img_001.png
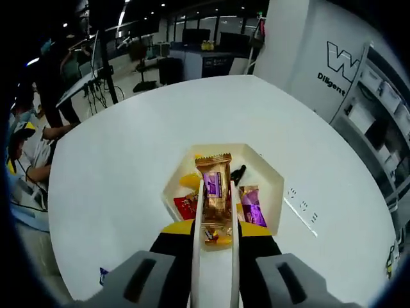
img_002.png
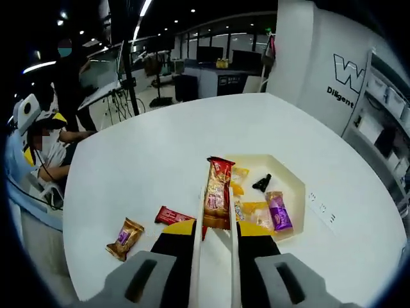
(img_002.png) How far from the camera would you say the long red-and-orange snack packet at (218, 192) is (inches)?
The image puts the long red-and-orange snack packet at (218, 192) at a depth of 5.5 inches.
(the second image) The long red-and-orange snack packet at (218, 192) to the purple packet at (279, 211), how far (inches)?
The straight-line distance between the long red-and-orange snack packet at (218, 192) and the purple packet at (279, 211) is 5.9 inches.
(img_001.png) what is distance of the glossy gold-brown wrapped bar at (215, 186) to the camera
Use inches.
The camera sees the glossy gold-brown wrapped bar at (215, 186) at a depth of 5.1 inches.
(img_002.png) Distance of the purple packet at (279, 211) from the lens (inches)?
Measured from the camera, the purple packet at (279, 211) is 8.5 inches away.
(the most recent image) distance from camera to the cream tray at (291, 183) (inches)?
Looking through the camera, the cream tray at (291, 183) is about 10.6 inches away.
